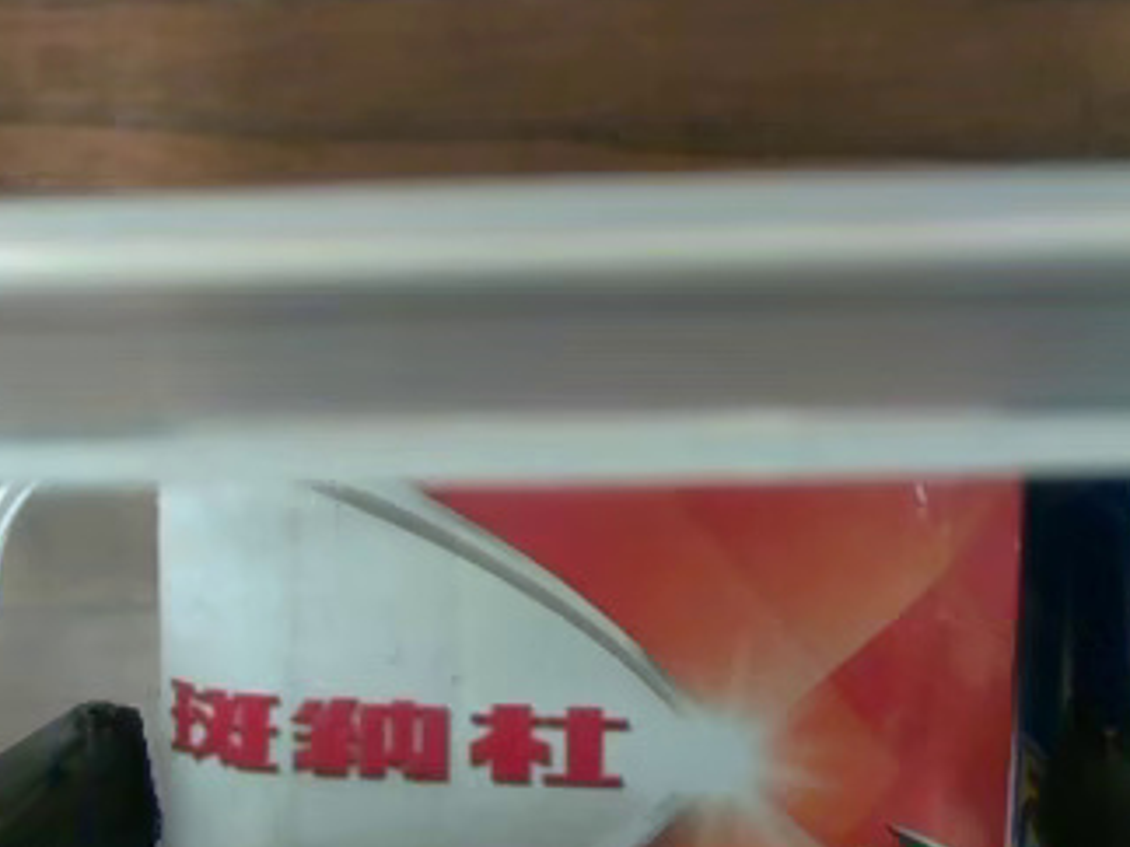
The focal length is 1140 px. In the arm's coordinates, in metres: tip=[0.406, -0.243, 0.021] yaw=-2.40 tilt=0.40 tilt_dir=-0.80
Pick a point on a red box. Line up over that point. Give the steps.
Red box: pixel (599, 614)
Where the gripper would land: (561, 757)
Gap right in the image: about 0.003 m
Gap up in the image: about 0.018 m
Image right, in the arm's axes = (cos(yaw), sin(yaw)) = (cos(-2.40), sin(-2.40)) = (-0.737, -0.675)
Image up, in the arm's axes = (-sin(yaw), cos(yaw)) = (0.675, -0.737)
Move = gap right * image right + gap up * image up = 0.003 * (-0.737, -0.675) + 0.018 * (0.675, -0.737) = (0.010, -0.015) m
New position = tip + move = (0.406, -0.243) + (0.010, -0.015) = (0.416, -0.258) m
Length of the move = sqrt(0.010^2 + (-0.015)^2) = 0.018 m
Lined up before moving (within 0.02 m)? 0.018 < 0.02, so yes
